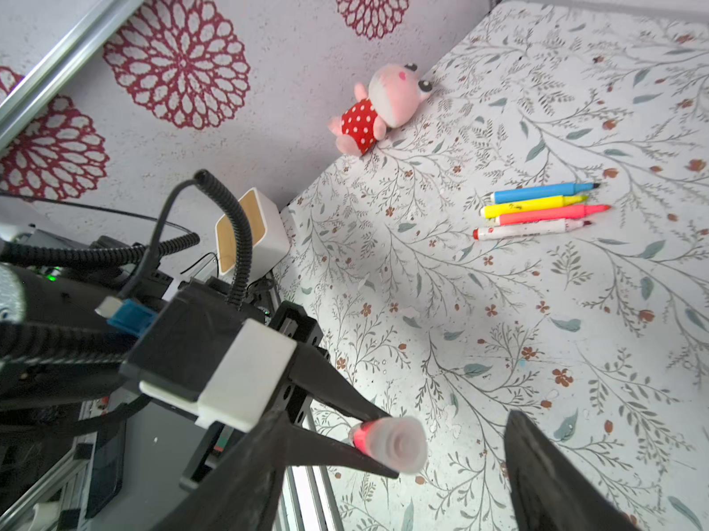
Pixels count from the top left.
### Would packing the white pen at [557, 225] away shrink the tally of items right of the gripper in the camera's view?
Yes

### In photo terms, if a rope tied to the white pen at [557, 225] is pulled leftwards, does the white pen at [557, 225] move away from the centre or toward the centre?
Toward the centre

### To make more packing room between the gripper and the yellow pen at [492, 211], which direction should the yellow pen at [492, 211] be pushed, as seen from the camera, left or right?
Right

